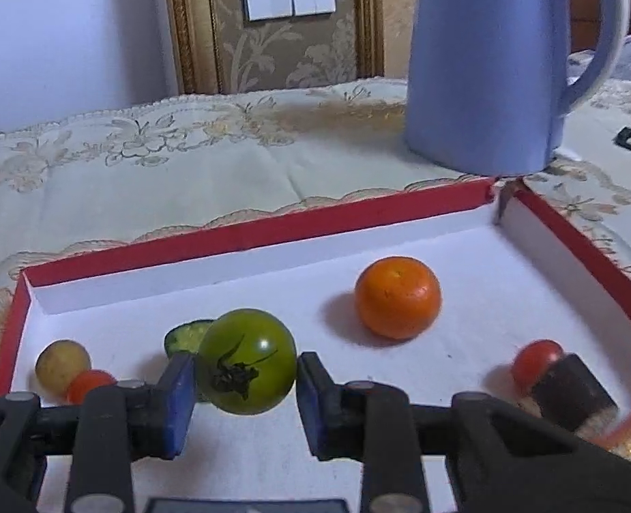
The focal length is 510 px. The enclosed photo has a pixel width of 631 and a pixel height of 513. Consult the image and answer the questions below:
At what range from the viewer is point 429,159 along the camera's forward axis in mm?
439

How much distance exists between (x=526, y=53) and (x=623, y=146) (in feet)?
0.698

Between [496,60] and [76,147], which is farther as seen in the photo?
[76,147]

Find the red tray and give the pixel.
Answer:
(596, 266)

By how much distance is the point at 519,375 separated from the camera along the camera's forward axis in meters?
0.218

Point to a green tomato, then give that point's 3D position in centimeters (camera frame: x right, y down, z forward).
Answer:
[247,361], at (-1.9, 2.9, 13.9)

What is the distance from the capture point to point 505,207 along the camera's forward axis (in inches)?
13.18

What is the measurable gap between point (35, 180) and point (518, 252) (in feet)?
1.334

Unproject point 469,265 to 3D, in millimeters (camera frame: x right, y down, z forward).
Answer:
(96, 6, 305)

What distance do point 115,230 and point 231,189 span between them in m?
0.097

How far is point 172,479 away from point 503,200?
0.884 ft

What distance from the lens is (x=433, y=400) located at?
8.89 inches

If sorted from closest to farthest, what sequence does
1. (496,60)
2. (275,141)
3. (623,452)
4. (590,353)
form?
(623,452)
(590,353)
(496,60)
(275,141)

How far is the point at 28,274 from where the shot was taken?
25.4cm

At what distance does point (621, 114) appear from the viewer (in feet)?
1.860

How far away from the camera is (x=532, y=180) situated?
410 millimetres

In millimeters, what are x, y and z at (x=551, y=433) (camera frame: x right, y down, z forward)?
(45, 33, 83)

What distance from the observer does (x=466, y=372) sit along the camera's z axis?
0.239 metres

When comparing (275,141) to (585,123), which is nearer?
(275,141)
